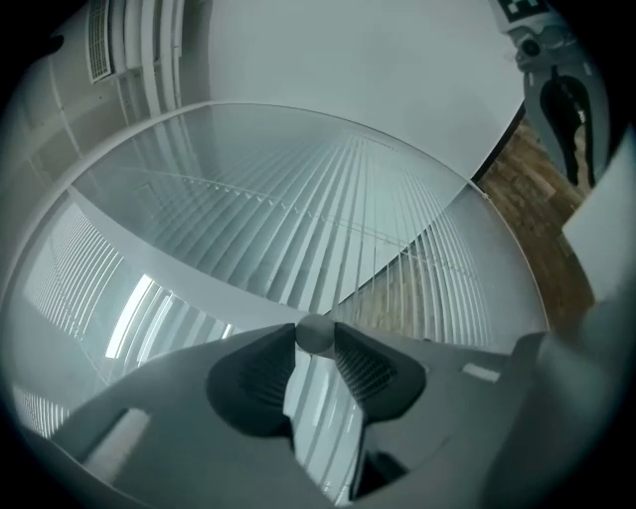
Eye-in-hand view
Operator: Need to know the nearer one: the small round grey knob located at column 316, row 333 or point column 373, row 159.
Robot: The nearer one is the small round grey knob located at column 316, row 333.
